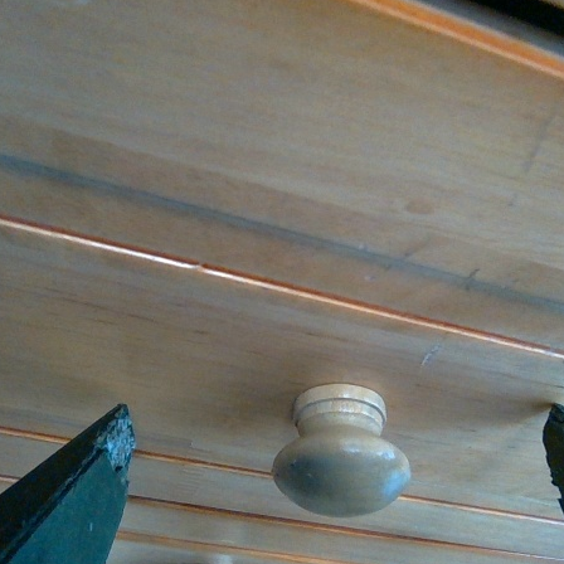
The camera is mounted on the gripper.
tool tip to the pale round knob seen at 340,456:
0.6 inches
